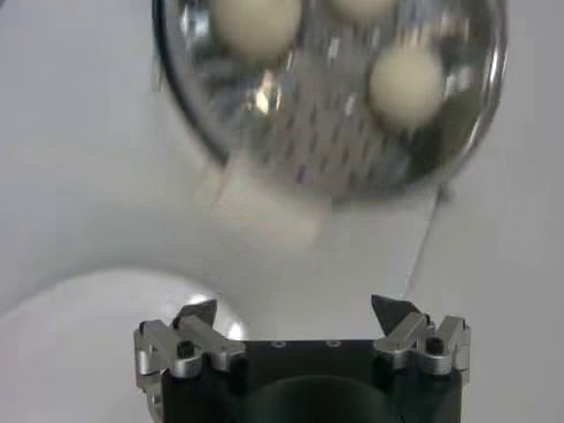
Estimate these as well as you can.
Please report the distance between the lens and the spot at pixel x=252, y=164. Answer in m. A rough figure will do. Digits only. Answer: 0.26
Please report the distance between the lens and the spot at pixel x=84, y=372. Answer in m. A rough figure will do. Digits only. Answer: 0.40
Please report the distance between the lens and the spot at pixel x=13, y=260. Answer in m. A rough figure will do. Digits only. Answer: 0.38
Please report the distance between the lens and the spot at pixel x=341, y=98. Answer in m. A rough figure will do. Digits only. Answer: 0.35
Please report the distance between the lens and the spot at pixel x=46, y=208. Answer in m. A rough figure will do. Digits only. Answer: 0.39
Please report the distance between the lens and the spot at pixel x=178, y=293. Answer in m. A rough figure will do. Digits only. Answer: 0.42
